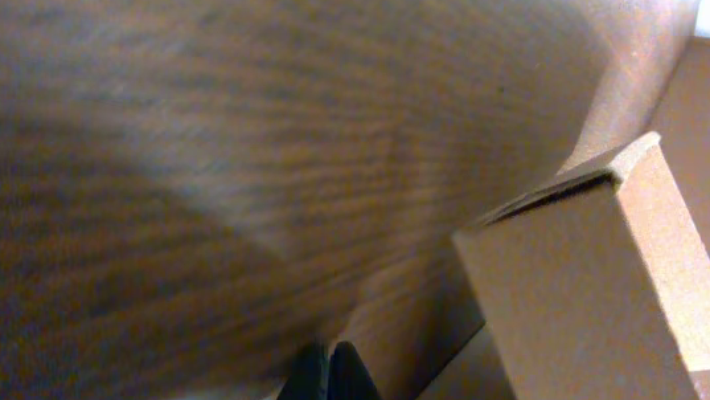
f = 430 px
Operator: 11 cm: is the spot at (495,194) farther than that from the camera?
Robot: Yes
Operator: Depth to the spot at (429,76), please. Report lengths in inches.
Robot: ~3.6 in
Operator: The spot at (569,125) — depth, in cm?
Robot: ~22.9 cm
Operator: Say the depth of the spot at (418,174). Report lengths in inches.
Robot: ~4.2 in
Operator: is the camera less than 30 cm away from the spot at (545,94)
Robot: Yes
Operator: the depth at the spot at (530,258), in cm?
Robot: ~10.2 cm
